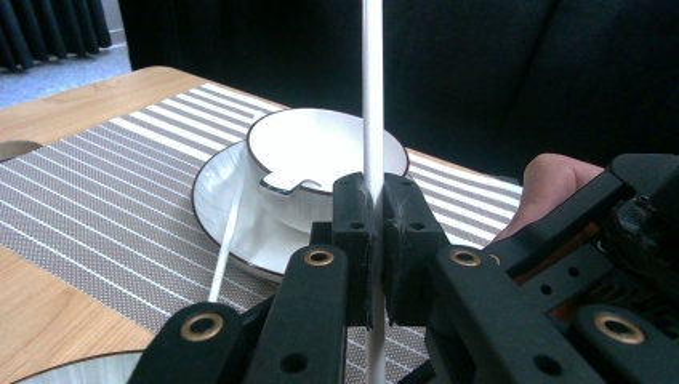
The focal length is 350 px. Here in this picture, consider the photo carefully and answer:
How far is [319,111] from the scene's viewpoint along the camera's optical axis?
28.8 cm

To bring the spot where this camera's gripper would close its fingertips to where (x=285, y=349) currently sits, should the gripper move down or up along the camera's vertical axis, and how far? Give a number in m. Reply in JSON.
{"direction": "down", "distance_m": 0.021}

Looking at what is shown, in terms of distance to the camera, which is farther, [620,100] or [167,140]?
[620,100]

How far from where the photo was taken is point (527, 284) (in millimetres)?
108

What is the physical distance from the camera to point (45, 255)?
0.224m

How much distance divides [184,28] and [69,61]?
114.0cm

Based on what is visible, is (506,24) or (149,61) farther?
(149,61)

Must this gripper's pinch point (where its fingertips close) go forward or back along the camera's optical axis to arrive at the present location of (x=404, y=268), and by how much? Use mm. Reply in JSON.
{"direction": "back", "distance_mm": 33}

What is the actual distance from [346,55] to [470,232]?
103.0cm

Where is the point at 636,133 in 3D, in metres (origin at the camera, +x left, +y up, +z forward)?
(-0.835, 0.167, 0.970)

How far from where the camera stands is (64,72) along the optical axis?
70.68 inches

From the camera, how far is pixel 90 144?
32.4 centimetres

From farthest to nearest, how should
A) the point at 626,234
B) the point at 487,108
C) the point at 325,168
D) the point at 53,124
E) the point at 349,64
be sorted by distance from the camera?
1. the point at 349,64
2. the point at 487,108
3. the point at 53,124
4. the point at 325,168
5. the point at 626,234

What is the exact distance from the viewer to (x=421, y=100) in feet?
3.838

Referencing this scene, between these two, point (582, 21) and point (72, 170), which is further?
point (582, 21)

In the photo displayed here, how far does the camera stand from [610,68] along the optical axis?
0.922m

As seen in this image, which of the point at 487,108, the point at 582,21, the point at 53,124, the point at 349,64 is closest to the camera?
the point at 53,124

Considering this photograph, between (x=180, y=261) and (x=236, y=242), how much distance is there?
3.9 cm

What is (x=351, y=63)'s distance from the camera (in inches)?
47.48

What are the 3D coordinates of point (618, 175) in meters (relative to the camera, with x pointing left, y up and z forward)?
(-0.092, 0.006, 0.113)

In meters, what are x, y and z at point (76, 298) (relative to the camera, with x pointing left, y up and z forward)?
(0.156, -0.063, 0.204)

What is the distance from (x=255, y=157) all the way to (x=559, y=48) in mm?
1049

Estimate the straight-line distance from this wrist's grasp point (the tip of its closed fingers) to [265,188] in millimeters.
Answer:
78

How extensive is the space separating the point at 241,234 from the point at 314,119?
11.0 centimetres

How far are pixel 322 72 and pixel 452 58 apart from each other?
17.98 inches

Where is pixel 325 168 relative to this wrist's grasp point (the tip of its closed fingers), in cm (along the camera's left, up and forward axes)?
(2.1, 2.2, 17.6)

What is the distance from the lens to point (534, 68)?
0.992 m
